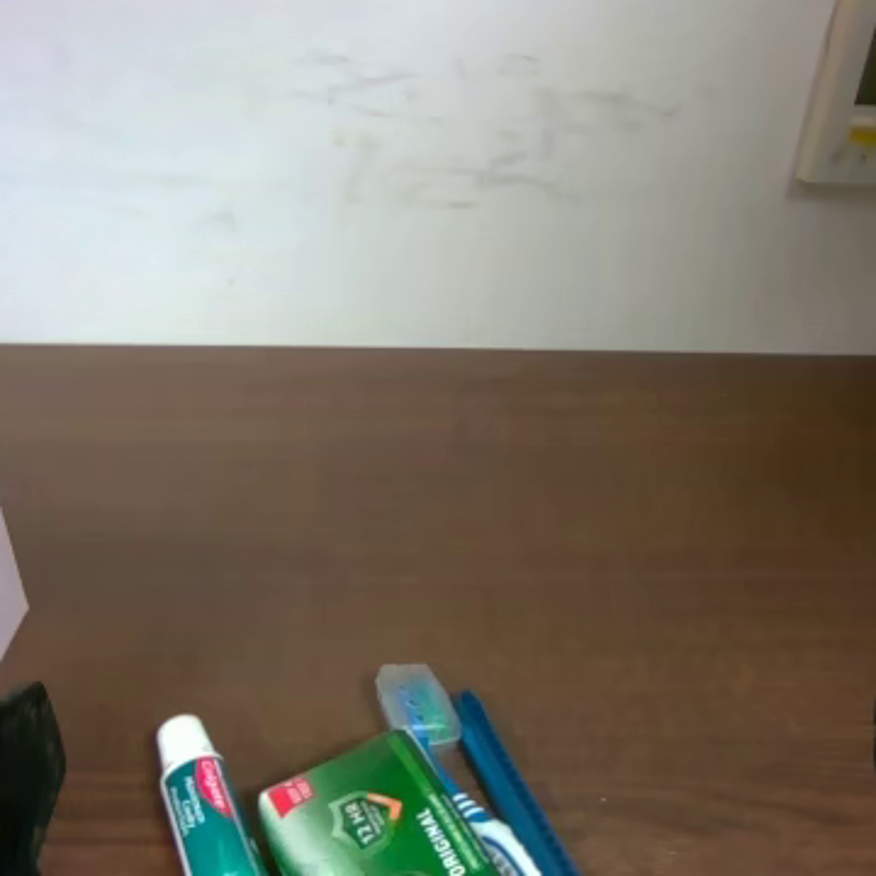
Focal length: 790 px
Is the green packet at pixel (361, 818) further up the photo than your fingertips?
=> No
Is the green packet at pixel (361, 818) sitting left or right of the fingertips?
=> Left
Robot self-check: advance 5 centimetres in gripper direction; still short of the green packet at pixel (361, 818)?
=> Yes
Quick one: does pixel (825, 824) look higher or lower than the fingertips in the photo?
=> Lower
